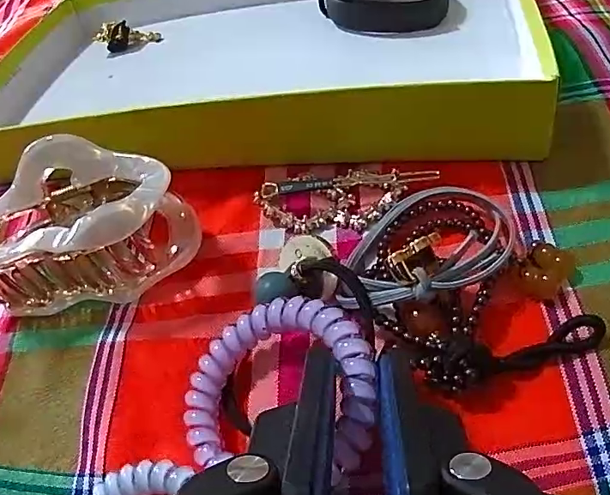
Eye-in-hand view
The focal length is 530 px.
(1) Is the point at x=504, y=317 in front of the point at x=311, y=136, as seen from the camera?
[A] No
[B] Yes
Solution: [B] Yes
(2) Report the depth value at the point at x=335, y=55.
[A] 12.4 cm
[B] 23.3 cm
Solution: [B] 23.3 cm
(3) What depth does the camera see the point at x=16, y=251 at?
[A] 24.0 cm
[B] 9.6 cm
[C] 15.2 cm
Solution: [C] 15.2 cm
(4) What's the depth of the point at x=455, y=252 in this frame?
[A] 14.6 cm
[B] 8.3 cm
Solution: [A] 14.6 cm
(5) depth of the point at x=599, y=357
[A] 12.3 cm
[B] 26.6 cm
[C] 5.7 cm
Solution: [A] 12.3 cm
